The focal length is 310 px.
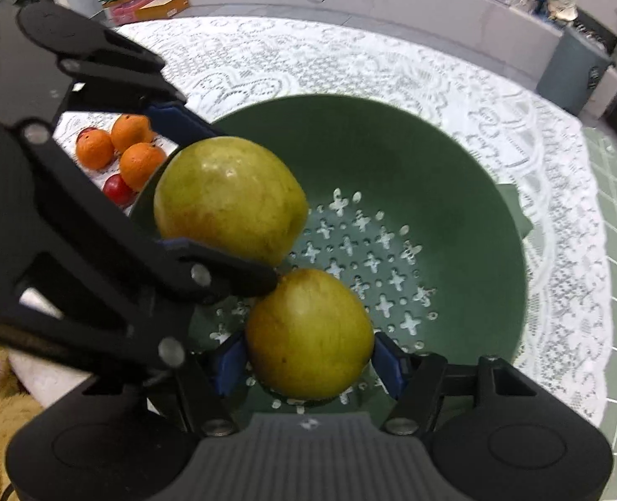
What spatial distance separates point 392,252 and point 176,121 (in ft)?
0.536

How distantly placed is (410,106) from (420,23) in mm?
1371

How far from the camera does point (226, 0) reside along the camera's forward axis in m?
1.382

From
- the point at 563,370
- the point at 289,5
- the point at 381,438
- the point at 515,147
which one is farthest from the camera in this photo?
the point at 289,5

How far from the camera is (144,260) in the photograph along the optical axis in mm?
72

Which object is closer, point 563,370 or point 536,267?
point 563,370

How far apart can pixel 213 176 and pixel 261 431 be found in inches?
3.66

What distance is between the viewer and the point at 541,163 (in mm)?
265

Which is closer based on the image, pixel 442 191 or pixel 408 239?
pixel 442 191

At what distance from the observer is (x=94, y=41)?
83mm

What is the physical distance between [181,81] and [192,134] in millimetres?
274

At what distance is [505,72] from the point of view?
108.7 centimetres

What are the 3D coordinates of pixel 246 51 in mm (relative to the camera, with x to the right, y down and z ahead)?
(-84, -271, 355)

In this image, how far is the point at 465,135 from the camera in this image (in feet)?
0.909

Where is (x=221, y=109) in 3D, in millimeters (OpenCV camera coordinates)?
(-91, -148, 296)

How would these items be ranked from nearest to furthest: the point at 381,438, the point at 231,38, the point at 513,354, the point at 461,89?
the point at 381,438, the point at 513,354, the point at 461,89, the point at 231,38

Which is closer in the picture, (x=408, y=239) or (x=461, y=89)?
(x=408, y=239)

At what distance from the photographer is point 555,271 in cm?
21.0

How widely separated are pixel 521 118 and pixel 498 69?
123.2 centimetres

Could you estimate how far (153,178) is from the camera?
151mm

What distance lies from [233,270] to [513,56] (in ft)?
5.554

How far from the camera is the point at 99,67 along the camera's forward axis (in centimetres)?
8.2

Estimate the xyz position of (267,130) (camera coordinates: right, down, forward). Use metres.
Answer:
(-0.026, -0.075, 0.186)
